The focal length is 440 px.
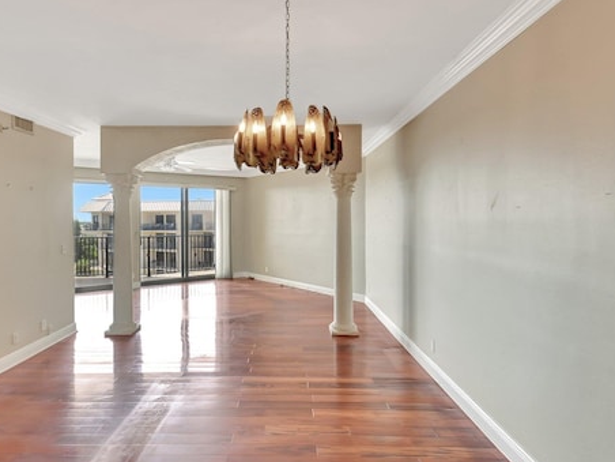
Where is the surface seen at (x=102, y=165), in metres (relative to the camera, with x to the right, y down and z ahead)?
(-2.54, -0.80, 5.29)

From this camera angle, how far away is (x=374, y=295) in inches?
269

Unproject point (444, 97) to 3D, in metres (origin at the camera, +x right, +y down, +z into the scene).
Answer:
(1.16, -1.13, 3.80)

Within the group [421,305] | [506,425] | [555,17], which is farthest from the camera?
[421,305]

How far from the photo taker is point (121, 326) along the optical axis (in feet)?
17.8

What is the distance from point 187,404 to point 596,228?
299cm

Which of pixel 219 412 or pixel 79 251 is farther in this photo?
pixel 79 251

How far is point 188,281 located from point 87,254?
91.5 inches

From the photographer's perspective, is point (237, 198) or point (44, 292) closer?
point (44, 292)

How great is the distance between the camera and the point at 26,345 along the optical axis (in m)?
4.49

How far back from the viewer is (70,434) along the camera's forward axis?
290cm

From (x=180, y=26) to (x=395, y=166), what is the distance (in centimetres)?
343

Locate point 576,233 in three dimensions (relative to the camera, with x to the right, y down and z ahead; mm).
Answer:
(1262, 15, 2114)

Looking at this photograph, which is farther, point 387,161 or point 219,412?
point 387,161

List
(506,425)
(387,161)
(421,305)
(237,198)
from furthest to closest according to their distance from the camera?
1. (237,198)
2. (387,161)
3. (421,305)
4. (506,425)

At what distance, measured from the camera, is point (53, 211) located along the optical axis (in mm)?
5016

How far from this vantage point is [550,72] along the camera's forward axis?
233cm

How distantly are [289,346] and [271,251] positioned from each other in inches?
209

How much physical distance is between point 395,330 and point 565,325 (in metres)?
3.44

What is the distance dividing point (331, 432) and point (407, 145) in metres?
3.20

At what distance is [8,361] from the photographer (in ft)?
13.7

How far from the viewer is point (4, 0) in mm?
2325

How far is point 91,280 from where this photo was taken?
9474 millimetres
